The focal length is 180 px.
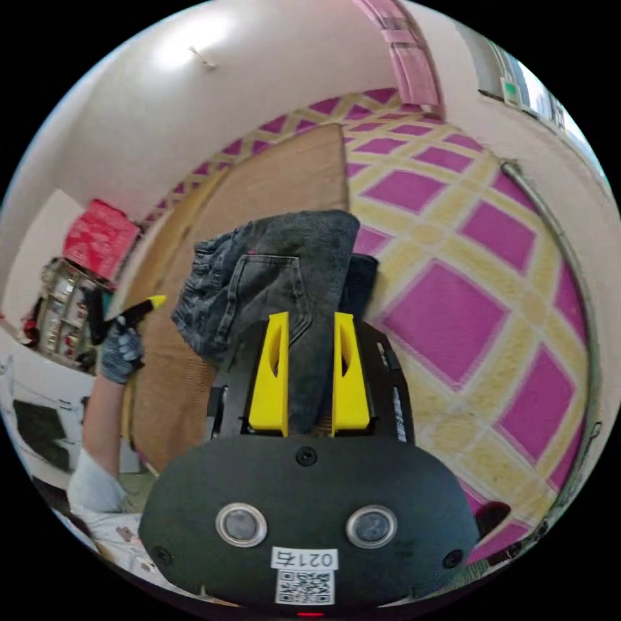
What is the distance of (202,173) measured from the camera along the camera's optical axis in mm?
1150

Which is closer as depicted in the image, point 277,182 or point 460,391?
point 460,391

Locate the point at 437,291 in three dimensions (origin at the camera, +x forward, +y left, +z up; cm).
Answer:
(21.4, -17.6, 3.2)

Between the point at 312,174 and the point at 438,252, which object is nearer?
the point at 438,252

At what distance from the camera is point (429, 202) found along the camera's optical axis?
10.79 inches

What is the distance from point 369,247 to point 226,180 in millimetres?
1123

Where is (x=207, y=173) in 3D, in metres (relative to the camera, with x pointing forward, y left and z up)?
(1.162, 0.888, 1.228)

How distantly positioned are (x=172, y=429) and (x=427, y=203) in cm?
70.9

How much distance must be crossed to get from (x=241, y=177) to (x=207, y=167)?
79.9 cm

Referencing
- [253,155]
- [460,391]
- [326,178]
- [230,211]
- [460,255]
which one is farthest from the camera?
[253,155]

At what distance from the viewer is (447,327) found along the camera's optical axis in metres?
0.19

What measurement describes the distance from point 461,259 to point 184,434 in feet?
1.92

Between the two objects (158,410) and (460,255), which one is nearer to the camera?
(460,255)

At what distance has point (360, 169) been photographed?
1.314 feet

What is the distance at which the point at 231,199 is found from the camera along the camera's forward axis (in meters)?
0.66

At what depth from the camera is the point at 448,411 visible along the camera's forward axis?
6.16 inches

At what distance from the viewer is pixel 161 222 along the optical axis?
1.37 m

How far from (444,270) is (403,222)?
121 mm

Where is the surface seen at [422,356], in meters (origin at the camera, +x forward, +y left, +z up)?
(0.194, -0.137, -0.051)

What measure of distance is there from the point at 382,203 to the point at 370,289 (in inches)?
8.79

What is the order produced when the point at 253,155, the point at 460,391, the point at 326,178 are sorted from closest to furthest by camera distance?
the point at 460,391 → the point at 326,178 → the point at 253,155

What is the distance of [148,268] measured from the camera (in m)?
0.82

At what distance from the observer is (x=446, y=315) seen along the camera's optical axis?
19.8 centimetres
